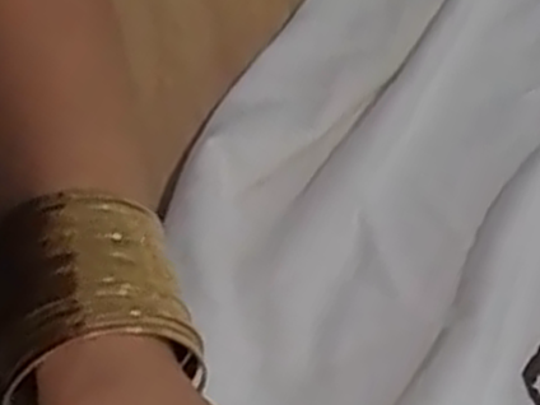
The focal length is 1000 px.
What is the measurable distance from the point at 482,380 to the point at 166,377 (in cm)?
18.7

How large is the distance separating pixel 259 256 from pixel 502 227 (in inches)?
4.32

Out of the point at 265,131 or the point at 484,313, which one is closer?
the point at 484,313

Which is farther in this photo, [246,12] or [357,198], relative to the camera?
[246,12]

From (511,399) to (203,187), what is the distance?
16.0 cm

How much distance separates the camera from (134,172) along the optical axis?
0.345 metres

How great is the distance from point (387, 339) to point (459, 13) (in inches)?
7.04

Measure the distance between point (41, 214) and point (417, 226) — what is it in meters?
0.202

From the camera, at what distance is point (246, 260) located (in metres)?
0.443

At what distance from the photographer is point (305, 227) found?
1.491ft

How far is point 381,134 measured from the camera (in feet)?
1.563

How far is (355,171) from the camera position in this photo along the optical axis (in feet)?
1.531

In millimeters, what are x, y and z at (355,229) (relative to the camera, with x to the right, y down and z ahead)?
(39, 12, 454)

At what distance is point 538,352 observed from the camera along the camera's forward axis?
411mm

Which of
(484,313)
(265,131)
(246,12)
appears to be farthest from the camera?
(246,12)

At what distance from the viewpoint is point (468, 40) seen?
19.57 inches

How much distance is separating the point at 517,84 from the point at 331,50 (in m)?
0.096

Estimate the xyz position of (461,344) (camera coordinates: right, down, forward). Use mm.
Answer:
(80, 60, 419)

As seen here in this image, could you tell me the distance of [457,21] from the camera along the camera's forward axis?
50.0 cm

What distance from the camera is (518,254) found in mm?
436

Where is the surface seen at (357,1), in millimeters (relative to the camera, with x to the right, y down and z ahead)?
(45, -105, 513)

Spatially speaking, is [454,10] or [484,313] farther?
[454,10]

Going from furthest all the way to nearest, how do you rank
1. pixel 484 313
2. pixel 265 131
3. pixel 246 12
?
pixel 246 12
pixel 265 131
pixel 484 313
